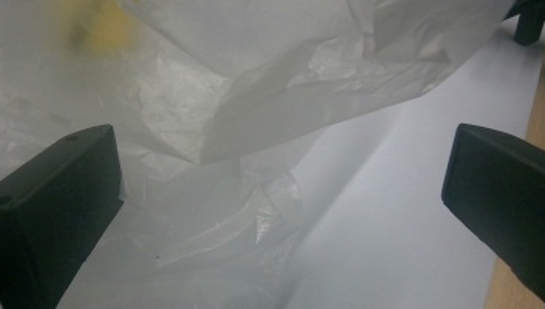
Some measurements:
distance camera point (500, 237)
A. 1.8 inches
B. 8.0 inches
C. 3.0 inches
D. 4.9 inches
C
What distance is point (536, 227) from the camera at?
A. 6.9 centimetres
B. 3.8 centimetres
A
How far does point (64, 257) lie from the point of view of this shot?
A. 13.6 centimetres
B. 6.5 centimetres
B
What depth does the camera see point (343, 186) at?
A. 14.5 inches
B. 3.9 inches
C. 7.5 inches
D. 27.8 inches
C
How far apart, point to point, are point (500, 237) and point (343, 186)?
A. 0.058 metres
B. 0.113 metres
B
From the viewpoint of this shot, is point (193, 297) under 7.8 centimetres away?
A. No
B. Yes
A
